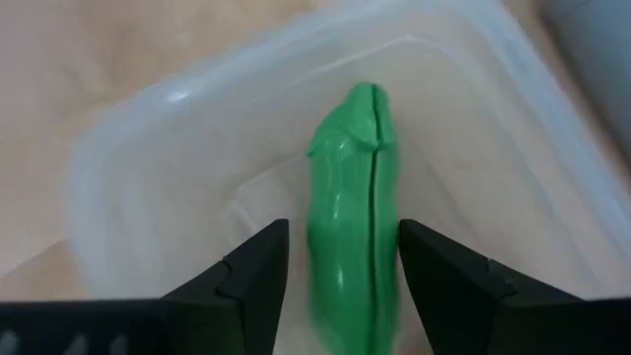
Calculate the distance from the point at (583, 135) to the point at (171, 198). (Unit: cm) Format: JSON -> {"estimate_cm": 16.1}
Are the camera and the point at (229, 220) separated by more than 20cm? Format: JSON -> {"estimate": false}
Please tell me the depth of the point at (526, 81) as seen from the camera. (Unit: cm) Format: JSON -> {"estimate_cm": 12.4}
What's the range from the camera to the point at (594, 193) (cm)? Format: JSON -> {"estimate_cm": 11.9}
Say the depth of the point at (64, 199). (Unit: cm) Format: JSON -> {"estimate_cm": 12.4}
